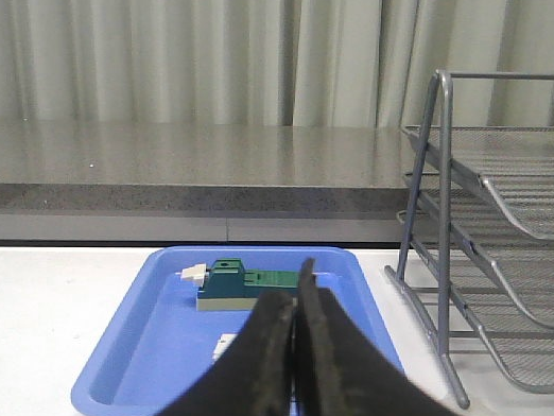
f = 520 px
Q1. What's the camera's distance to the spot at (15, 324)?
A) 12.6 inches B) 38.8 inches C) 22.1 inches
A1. C) 22.1 inches

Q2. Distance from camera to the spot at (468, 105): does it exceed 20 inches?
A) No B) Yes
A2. B) Yes

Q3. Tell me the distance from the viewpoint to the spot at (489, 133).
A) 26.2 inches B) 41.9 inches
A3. A) 26.2 inches

